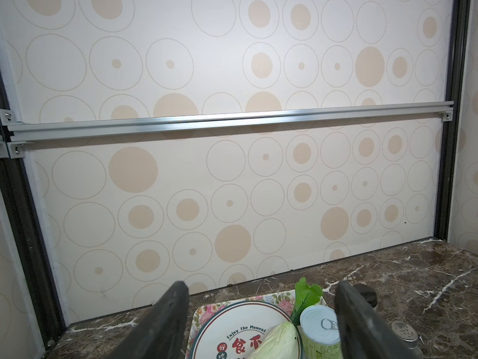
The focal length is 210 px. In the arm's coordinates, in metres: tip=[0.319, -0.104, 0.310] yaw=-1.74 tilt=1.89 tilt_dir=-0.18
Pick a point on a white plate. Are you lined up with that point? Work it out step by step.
White plate: pixel (234, 332)
Spot straight below the gripper: below the image
Offset right in the image ≈ -0.060 m
Offset up in the image ≈ 0.286 m
Image right, in the arm's axes = (cos(yaw), sin(yaw)) = (cos(-1.74), sin(-1.74)) = (-0.168, -0.986)
Image up, in the arm's axes = (-sin(yaw), cos(yaw)) = (0.986, -0.168)
Move = offset right × image right + offset up × image up = -0.060 × (-0.168, -0.986) + 0.286 × (0.986, -0.168) = (0.292, 0.011) m
New position = tip + move = (0.319, -0.104) + (0.292, 0.011) = (0.611, -0.093) m
Length of the move = √(0.292² + 0.011²) = 0.292 m
Lined up (within 0.02 m)? 0.292 ≥ 0.02, so no
